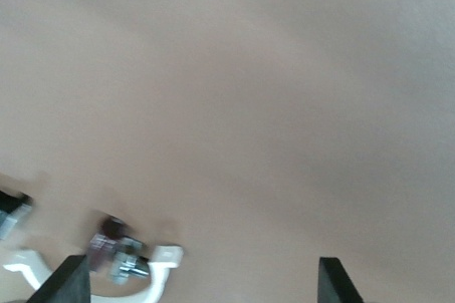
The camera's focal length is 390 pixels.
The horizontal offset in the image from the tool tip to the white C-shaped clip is 21.5 centimetres left.
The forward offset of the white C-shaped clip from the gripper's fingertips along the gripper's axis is 26.0 centimetres.
